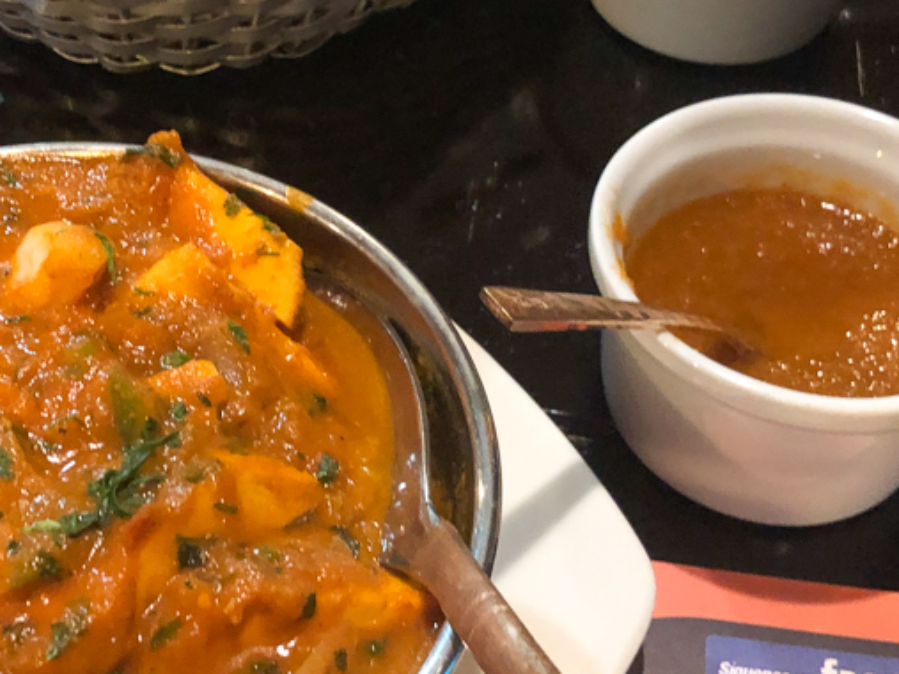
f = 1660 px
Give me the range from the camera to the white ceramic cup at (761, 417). ~29.0 centimetres
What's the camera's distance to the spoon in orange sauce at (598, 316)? ~28.6 centimetres
